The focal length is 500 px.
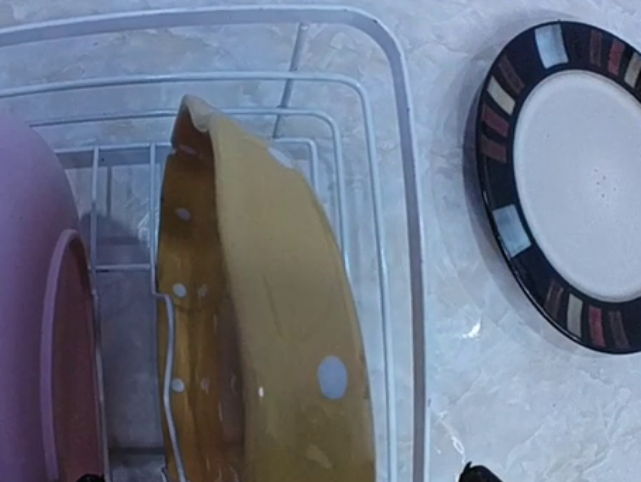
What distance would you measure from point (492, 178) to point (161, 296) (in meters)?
0.185

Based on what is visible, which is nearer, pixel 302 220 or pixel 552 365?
pixel 302 220

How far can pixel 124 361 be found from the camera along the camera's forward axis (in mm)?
240

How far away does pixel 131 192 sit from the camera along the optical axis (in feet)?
0.828

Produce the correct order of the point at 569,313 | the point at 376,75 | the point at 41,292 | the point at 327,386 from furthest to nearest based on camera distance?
the point at 376,75 > the point at 569,313 > the point at 41,292 > the point at 327,386

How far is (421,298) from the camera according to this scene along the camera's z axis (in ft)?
0.517

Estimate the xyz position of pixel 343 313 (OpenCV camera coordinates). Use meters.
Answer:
(0.004, 0.012, 0.083)

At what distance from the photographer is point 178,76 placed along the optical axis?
0.263m

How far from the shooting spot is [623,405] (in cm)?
29.3

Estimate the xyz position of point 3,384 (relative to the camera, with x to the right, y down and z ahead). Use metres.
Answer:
(-0.055, 0.025, 0.072)

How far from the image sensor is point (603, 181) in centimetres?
29.9

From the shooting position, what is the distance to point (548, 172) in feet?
0.950

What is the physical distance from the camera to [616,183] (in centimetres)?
30.1

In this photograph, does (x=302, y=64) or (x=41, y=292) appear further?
(x=302, y=64)

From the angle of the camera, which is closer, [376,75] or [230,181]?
[230,181]

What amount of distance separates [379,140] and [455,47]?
3.54 inches

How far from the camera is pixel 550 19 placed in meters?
0.323

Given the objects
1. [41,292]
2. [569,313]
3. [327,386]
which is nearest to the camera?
[327,386]

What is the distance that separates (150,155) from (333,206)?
0.340ft

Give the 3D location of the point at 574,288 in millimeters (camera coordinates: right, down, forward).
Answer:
(155, 28, 276)

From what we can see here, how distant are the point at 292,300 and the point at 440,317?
0.699 feet

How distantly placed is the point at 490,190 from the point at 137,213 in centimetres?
19.1

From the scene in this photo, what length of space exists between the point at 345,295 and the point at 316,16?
11.4 cm
